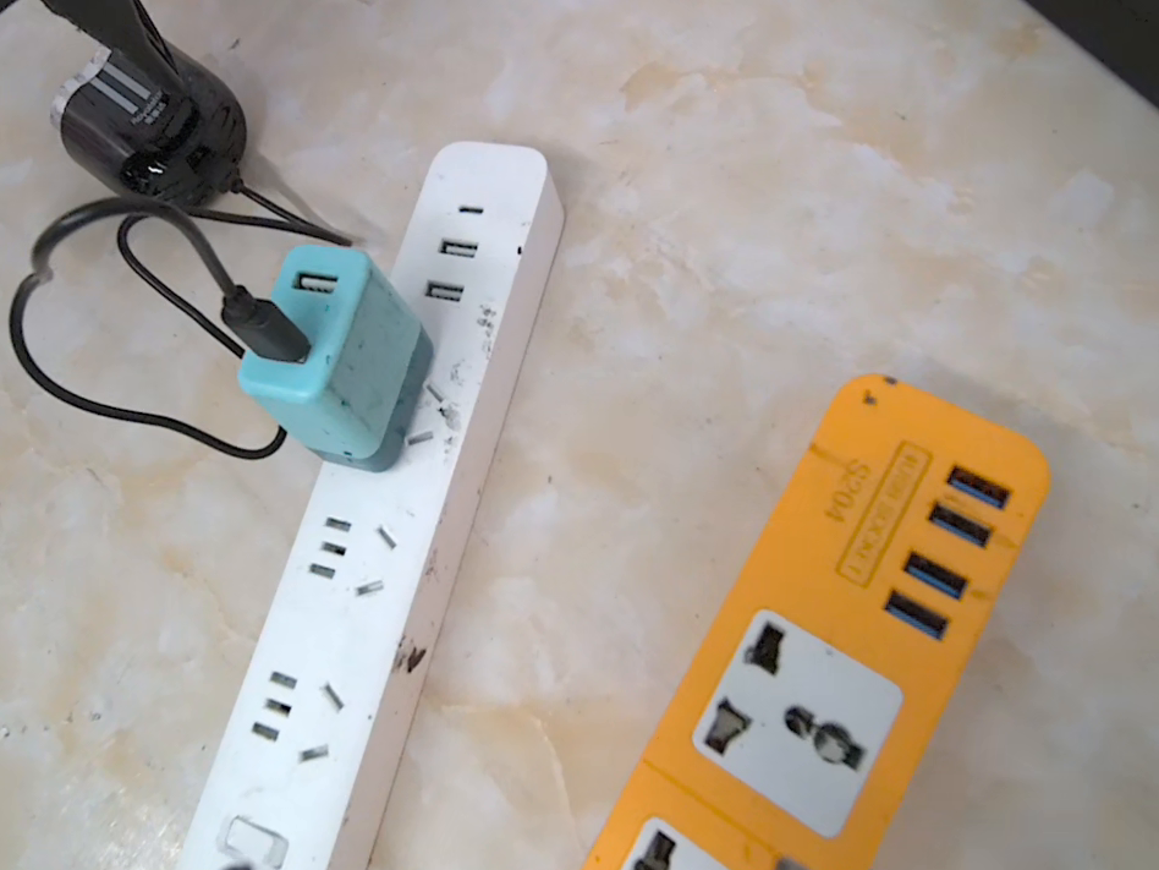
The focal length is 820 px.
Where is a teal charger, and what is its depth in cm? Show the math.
Pixel: (335, 398)
Edge pixels: (305, 444), (379, 269)
Size in the image = √((379 - 305)² + (444 - 269)²) = 190 px
True size ≈ 4.5 cm
Depth = focal length · true size / size in the image = 820 · 4.5 / 190 = 19.4 cm
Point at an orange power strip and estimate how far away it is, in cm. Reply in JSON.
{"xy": [784, 754], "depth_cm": 17.7}
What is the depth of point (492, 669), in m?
0.231
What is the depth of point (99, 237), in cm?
32.8
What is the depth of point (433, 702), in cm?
23.2
